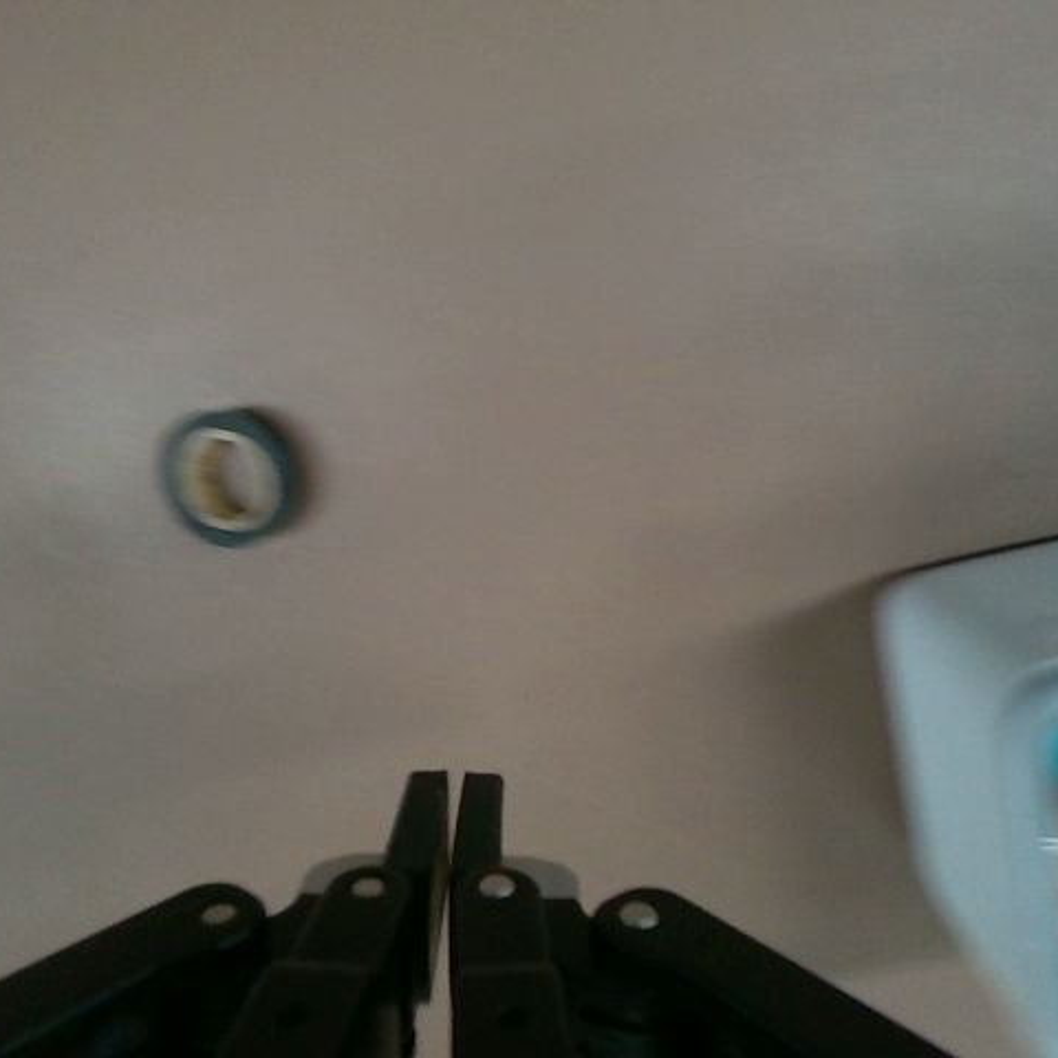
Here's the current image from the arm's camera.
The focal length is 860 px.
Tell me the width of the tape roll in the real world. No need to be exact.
0.05 m
